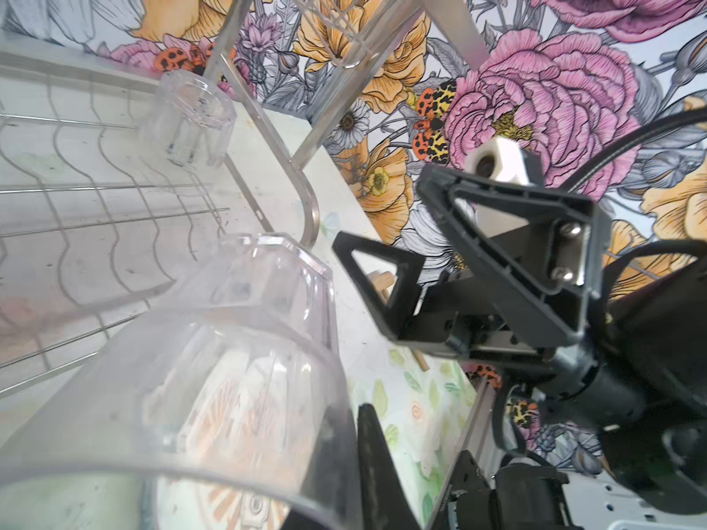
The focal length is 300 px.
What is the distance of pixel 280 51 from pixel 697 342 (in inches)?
27.35

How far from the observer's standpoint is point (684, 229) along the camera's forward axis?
0.47 meters

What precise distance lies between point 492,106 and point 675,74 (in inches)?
9.80

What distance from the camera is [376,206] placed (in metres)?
0.76

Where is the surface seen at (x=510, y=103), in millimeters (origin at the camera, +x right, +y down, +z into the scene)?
(297, -287, 557)

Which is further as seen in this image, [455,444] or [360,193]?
[360,193]

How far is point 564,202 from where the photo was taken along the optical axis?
131 millimetres

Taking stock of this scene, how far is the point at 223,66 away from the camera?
1.077ft

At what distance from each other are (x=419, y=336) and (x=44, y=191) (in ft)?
1.09

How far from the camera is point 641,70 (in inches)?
17.92

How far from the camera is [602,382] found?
171 millimetres

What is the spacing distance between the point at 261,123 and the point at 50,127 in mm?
195

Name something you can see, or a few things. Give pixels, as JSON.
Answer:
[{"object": "small clear faceted glass", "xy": [235, 358]}]

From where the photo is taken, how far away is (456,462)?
0.47 m

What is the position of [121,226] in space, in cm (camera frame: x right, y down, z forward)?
(-22.4, -3.5, 28.4)

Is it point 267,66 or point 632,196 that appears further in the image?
point 267,66

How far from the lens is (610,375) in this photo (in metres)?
0.17

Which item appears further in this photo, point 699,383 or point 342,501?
point 699,383
